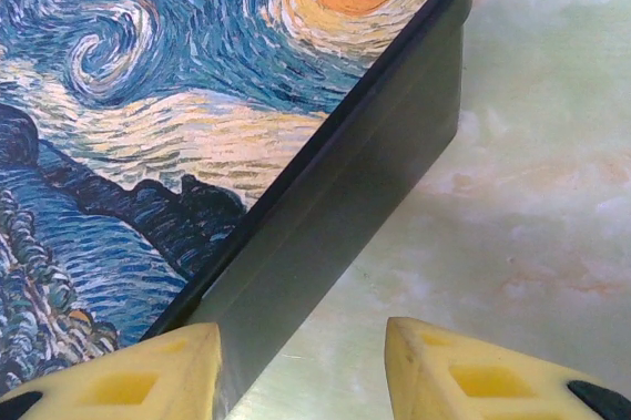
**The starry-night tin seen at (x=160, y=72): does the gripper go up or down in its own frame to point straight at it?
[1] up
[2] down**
[1]

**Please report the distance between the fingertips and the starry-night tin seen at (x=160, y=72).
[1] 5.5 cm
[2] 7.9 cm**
[2]

